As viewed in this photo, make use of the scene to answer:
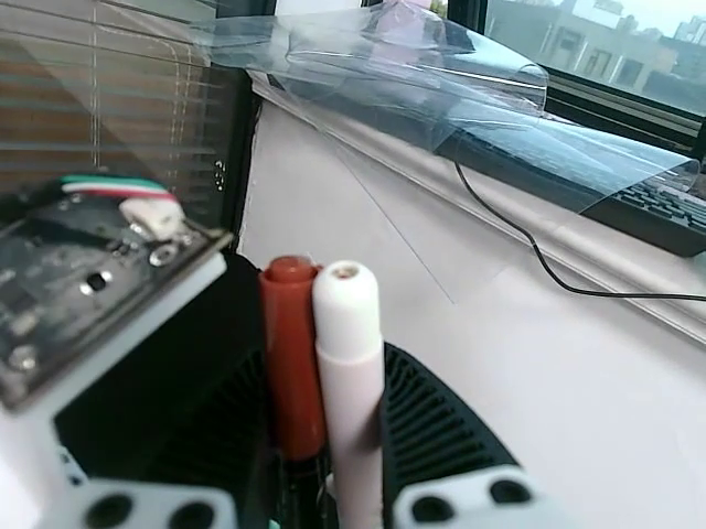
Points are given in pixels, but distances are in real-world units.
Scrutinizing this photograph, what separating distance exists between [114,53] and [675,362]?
0.60 meters

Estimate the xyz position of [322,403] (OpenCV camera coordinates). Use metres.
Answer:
(-0.005, 0.033, 0.111)

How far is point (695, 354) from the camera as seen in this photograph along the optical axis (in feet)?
1.21

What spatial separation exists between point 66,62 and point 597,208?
528 mm

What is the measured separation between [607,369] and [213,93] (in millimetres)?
545

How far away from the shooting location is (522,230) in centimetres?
44.6

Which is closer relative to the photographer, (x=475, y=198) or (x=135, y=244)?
(x=135, y=244)

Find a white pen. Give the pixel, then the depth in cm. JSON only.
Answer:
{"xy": [351, 376], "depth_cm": 10.3}

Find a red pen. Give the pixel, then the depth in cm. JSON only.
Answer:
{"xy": [292, 365], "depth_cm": 10.5}

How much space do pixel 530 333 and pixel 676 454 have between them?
0.14 meters

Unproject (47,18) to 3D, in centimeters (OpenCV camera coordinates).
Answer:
(-29.0, -23.1, 48.5)

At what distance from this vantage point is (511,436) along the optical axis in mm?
495

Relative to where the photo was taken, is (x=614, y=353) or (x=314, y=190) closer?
(x=614, y=353)

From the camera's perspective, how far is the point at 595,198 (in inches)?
16.56

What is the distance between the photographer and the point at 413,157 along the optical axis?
513 mm

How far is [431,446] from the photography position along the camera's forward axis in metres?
0.09

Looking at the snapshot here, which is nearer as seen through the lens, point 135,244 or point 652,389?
point 135,244

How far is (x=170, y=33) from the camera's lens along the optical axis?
57.5 centimetres

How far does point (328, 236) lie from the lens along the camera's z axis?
25.18 inches
